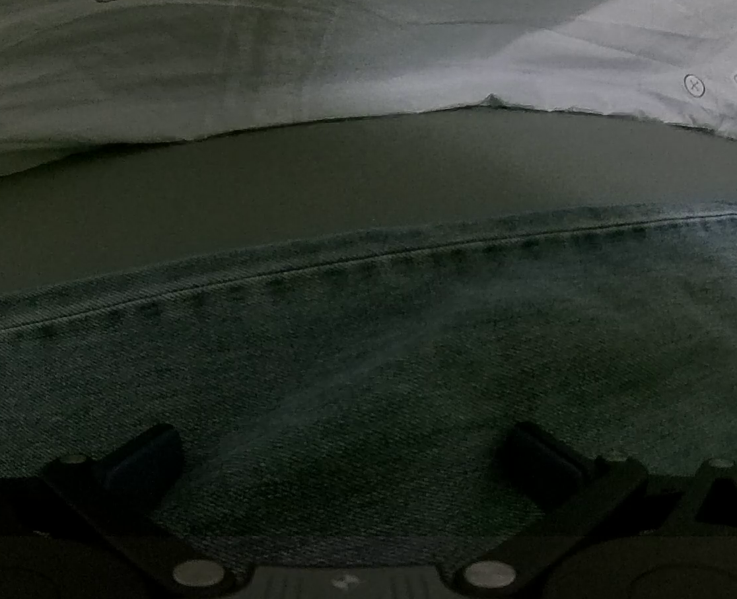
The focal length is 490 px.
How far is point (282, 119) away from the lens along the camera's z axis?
33.8cm

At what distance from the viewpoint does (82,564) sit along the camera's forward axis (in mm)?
53

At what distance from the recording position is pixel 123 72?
0.895 ft

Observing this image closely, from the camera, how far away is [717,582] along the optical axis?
0.153ft

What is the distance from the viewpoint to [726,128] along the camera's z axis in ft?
1.442

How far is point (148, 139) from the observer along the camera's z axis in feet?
1.015

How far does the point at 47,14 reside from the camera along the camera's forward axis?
22.3 centimetres

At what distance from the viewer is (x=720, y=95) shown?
41.6cm

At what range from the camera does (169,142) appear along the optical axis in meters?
0.320
